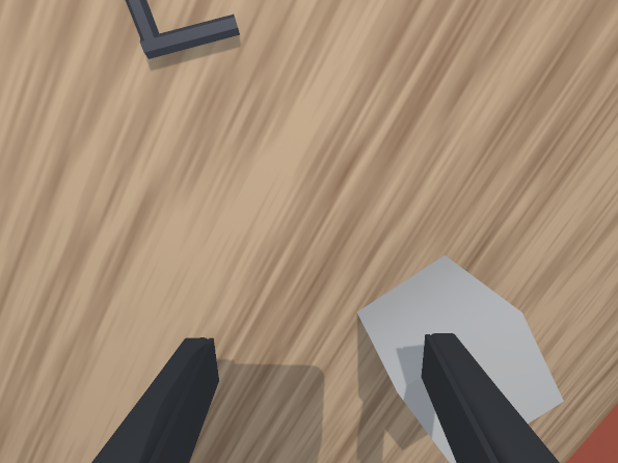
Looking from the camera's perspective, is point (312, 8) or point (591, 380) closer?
point (312, 8)

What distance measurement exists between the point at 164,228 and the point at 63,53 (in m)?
0.06

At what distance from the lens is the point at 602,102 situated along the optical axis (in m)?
0.14

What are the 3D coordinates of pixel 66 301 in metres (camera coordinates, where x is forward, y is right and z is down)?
(0.133, -0.094, 0.027)

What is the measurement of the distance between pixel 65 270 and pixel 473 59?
6.85 inches

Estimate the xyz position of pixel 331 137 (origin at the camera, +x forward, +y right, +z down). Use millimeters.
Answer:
(127, 9, -36)

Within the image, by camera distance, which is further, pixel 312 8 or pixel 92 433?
pixel 92 433

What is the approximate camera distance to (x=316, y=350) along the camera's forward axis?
0.516ft

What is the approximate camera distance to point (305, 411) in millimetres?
168

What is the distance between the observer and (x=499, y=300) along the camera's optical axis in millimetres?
114

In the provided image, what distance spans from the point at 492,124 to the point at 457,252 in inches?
2.23

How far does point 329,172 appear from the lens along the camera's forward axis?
131 millimetres

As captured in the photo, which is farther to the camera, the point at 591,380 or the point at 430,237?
the point at 591,380

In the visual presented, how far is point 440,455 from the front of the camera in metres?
0.19

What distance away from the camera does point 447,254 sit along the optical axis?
5.93 inches

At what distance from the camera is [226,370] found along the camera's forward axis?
0.505 ft

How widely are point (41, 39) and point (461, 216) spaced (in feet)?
0.54
